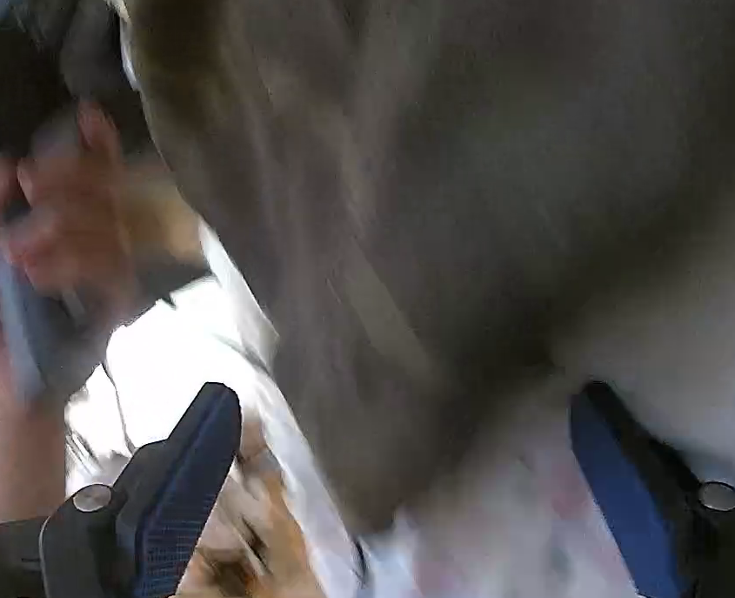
Which is nearer to the camera, would you say: point (50, 230) or point (130, 560)? Answer in JSON.
=> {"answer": "point (130, 560)"}
Of point (634, 393) and point (60, 265), which lies nearer to the camera? Answer in JSON.
=> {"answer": "point (634, 393)"}
What's the straight distance from point (157, 480) over to point (684, 506) in inches? Answer in JSON.
=> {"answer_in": 3.3}
Is the camera closer to point (37, 261) than to point (157, 480)? Answer in JSON.
=> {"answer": false}
Range to point (684, 506) in inches? Answer in JSON.
=> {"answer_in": 2.6}
Estimate the true distance between point (634, 393) and point (60, 265). Report lengths in inches. Answer in JSON.
=> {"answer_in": 7.7}
